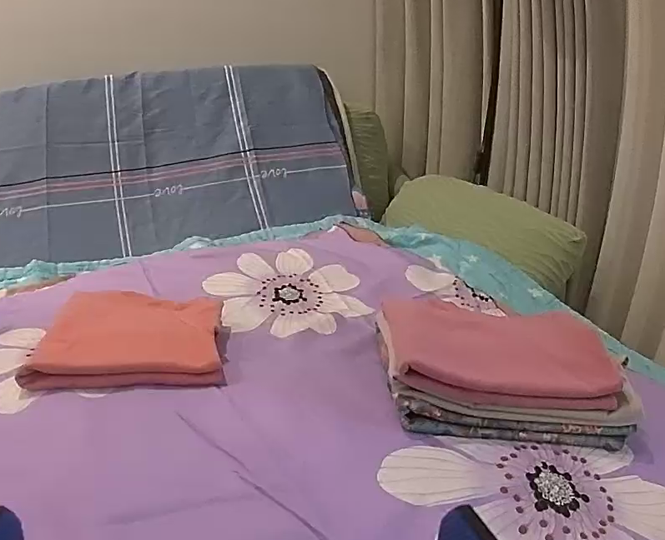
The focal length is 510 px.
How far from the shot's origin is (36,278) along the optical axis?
34.01 inches

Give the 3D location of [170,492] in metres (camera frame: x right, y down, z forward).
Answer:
(-0.103, 0.144, 0.300)

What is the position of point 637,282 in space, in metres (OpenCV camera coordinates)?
(0.654, -0.004, 0.955)

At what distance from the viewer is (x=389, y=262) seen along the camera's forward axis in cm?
85.9

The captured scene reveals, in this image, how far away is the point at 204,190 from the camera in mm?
1147

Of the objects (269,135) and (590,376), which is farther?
(269,135)

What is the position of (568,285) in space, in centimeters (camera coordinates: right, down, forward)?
(51.1, 1.3, 102.5)

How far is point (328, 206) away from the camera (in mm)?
1232

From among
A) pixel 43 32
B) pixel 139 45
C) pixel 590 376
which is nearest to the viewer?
pixel 590 376

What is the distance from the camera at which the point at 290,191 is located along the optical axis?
47.91 inches

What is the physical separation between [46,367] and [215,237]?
0.725 meters

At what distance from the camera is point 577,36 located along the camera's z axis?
0.926m

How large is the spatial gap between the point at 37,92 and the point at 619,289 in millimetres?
1390

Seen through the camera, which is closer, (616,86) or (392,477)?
(392,477)

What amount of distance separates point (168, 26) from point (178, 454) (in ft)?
4.276

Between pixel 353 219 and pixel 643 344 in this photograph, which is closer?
pixel 643 344

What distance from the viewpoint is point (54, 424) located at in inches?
13.96

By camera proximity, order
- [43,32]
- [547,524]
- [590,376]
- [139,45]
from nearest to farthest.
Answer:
[547,524] → [590,376] → [43,32] → [139,45]

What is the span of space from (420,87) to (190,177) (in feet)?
2.511

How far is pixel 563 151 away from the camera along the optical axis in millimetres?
1037

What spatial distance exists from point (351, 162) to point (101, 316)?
0.921m

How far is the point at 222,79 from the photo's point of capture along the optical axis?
1.252m

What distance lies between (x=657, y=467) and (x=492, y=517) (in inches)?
7.58
